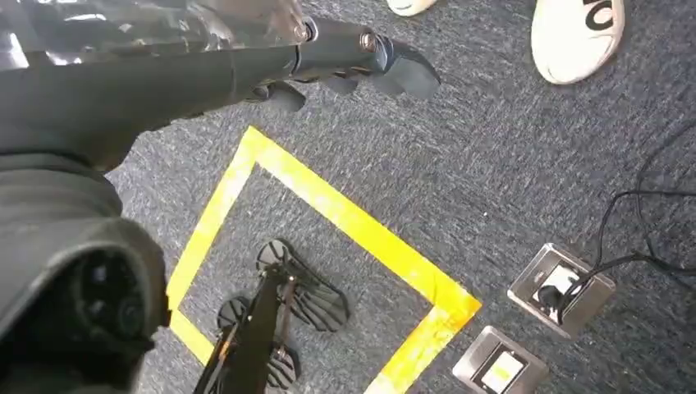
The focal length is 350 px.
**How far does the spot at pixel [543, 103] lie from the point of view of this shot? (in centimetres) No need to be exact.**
51 cm or so.

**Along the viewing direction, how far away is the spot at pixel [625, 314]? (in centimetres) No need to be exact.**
48 cm or so.

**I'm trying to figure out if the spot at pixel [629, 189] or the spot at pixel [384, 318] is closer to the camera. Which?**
The spot at pixel [629, 189].

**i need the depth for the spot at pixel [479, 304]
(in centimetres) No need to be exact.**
Somewhere near 56 cm.

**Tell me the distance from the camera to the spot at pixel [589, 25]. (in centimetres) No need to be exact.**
Somewhere near 46 cm.

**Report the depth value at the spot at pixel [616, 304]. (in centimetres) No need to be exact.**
Its depth is about 48 cm.

